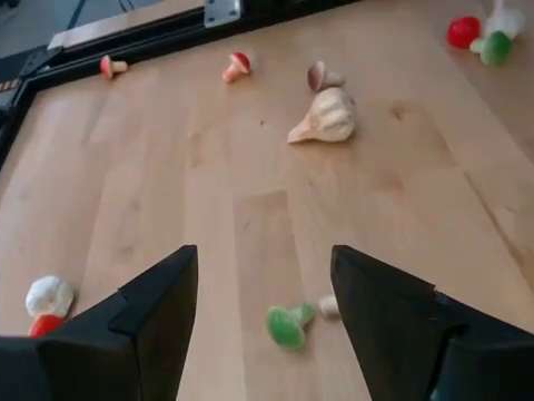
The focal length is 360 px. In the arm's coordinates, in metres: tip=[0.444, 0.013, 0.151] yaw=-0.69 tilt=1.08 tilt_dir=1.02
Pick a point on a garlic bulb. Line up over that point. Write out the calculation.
Garlic bulb: pixel (324, 115)
Where the gripper would land: (316, 390)
Error right in the picture ≈ 0.041 m
Error up in the picture ≈ 0.205 m
Picture right, in the arm's axes = (cos(yaw), sin(yaw)) = (cos(-0.69), sin(-0.69)) = (0.771, -0.637)
Picture up, in the arm's axes = (-sin(yaw), cos(yaw)) = (0.637, 0.771)
Move = error right × picture right + error up × picture up = 0.041 × (0.771, -0.637) + 0.205 × (0.637, 0.771) = (0.162, 0.132) m
Target = tip + move = (0.444, 0.013) + (0.162, 0.132) = (0.606, 0.145) m
Length of the move = √(0.162² + 0.132²) = 0.209 m
Lined up before moving (within 0.02 m)? 0.209 ≥ 0.02, so no
